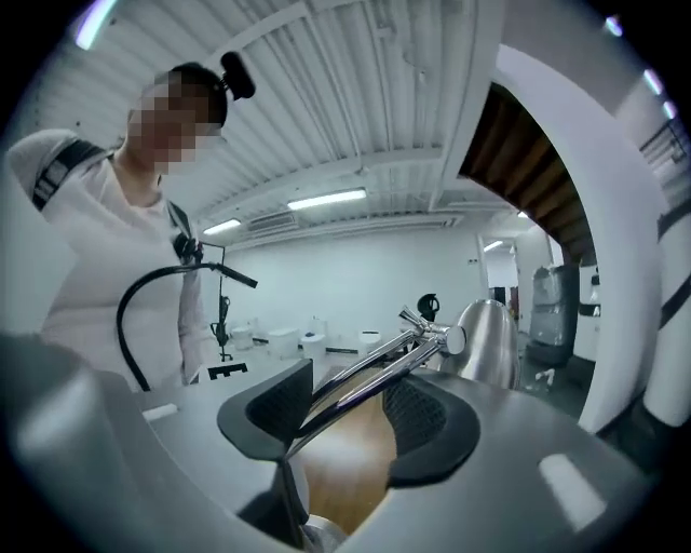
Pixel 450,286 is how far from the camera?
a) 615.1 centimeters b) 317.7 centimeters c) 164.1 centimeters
b)
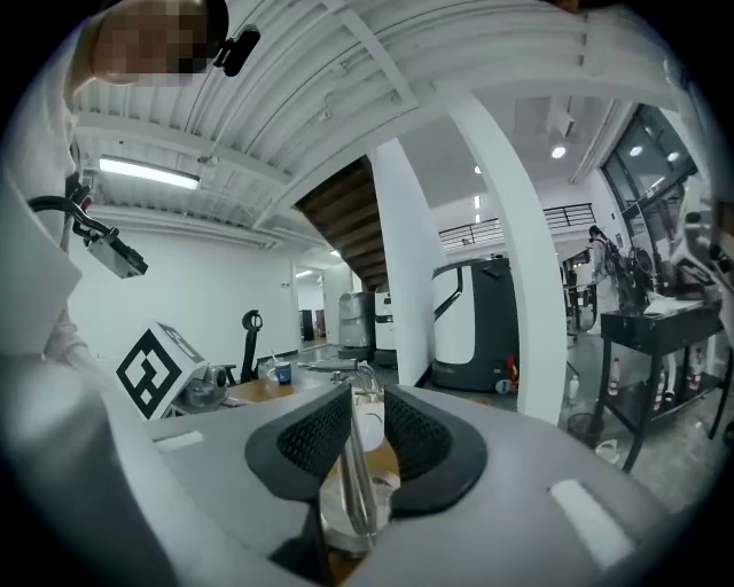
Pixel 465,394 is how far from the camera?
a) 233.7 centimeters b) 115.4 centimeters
b)
